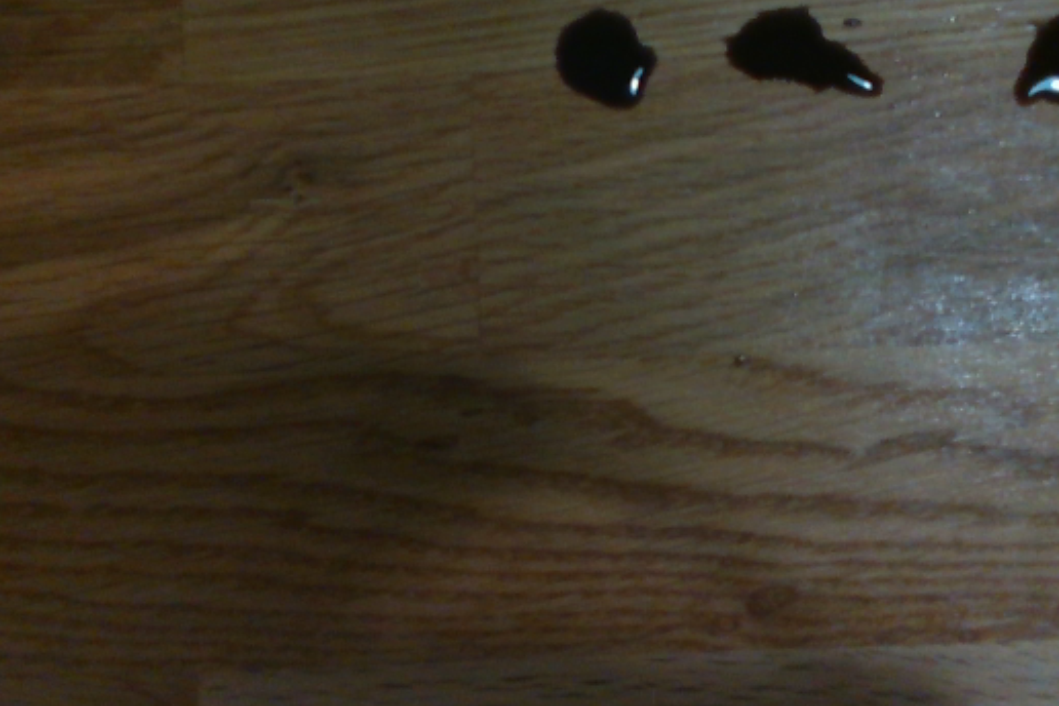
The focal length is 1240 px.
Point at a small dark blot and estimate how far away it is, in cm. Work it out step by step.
Position in the image: (602, 58)
Edges: (559, 35), (649, 76)
Span in the image = sqrt((649 - 559)^2 + (76 - 35)^2) = 99 px
Actual span ≈ 1.7 cm
Depth = focal length * actual span / span in the image = 1240 * 1.7 / 99 = 21.3 cm
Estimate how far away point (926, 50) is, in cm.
20.8
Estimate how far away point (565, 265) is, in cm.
20.7
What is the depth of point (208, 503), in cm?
20.5
